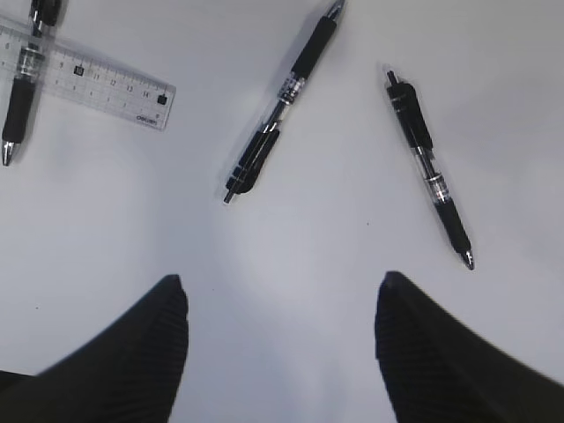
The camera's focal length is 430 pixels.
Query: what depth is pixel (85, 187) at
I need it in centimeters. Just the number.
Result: 28.2
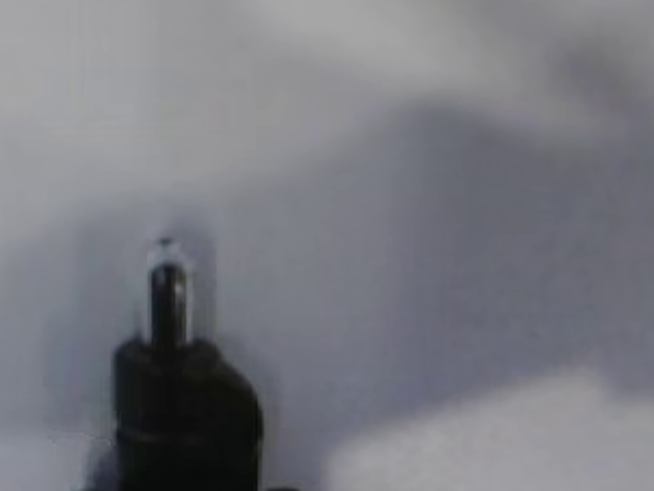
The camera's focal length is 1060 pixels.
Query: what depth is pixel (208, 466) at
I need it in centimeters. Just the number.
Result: 11.1
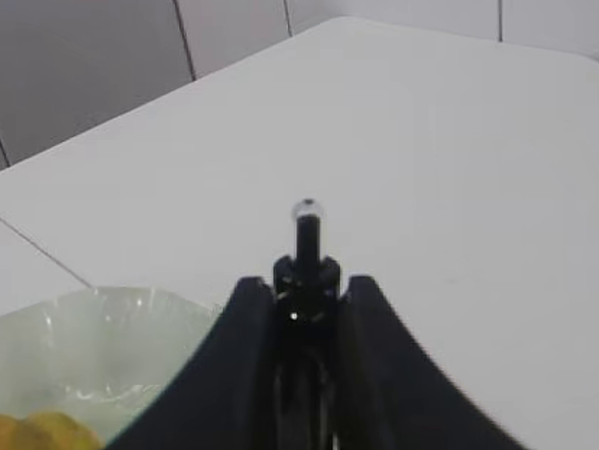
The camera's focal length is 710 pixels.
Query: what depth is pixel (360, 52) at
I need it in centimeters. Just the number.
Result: 94.8
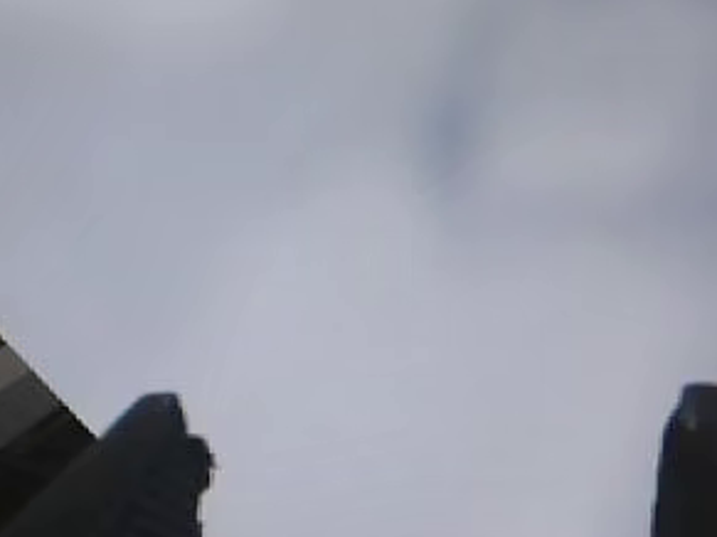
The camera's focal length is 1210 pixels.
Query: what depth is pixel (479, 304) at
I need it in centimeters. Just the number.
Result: 35.7
